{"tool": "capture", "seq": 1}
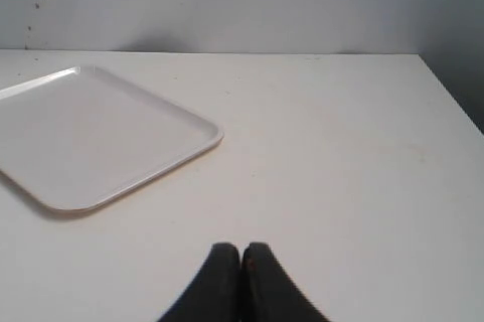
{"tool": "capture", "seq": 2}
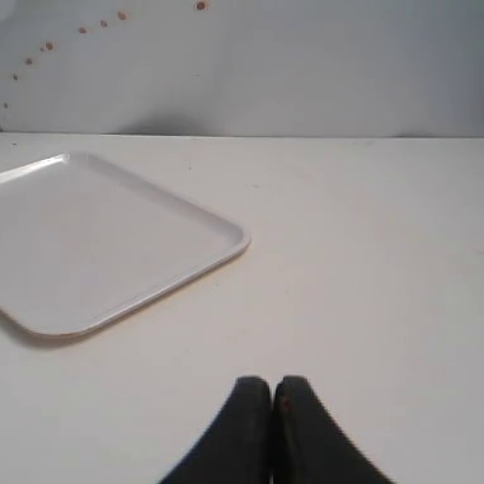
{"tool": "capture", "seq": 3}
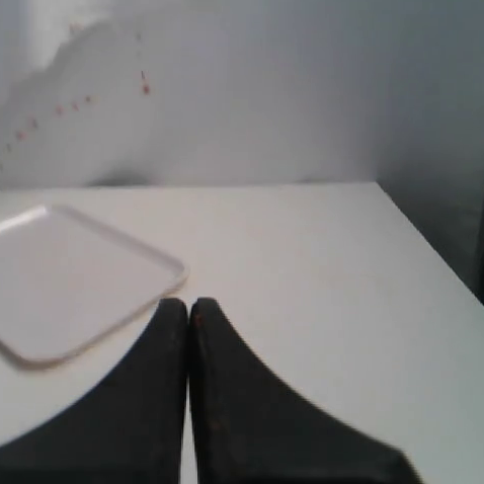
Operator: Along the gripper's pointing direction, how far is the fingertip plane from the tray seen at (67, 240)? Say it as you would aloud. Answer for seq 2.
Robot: Three hundred ninety-seven millimetres.
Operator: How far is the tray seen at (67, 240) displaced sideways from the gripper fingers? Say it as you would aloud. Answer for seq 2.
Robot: Left one hundred fifty-eight millimetres.
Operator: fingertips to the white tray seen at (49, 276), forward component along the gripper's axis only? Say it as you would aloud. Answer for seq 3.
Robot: Three hundred eighty-five millimetres.
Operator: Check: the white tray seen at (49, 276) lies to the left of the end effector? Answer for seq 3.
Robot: Yes.
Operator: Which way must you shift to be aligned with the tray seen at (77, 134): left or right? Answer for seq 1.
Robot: Left.
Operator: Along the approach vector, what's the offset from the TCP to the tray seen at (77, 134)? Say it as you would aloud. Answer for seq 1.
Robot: Four hundred millimetres.
